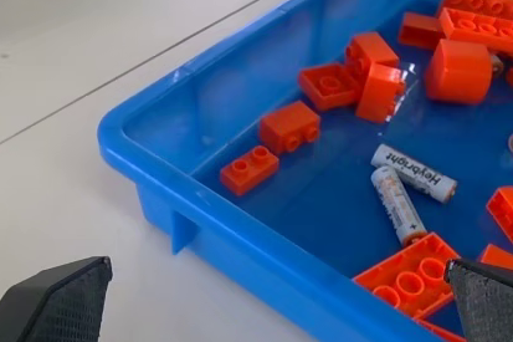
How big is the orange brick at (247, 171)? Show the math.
Real span: about 3.0 cm
Edge pixels: (226, 186), (273, 155)
Span in pixels = sqrt((273 - 226)^2 + (186 - 155)^2) = 56 px
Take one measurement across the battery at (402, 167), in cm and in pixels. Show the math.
Real span: about 4.5 cm
Edge pixels: (374, 153), (452, 193)
Span in pixels = sqrt((452 - 374)^2 + (193 - 153)^2) = 88 px
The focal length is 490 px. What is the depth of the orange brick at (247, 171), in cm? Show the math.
Depth = focal length * real span / span in pixels = 490 * 3.0 / 56 = 26.2 cm
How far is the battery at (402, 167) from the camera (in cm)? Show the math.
Depth = focal length * real span / span in pixels = 490 * 4.5 / 88 = 25.1 cm
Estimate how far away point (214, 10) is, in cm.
35.7
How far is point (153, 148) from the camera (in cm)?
22.0
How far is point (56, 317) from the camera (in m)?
0.07
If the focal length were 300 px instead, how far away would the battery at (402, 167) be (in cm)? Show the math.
Depth = focal length * real span / span in pixels = 300 * 4.5 / 88 = 15.3 cm
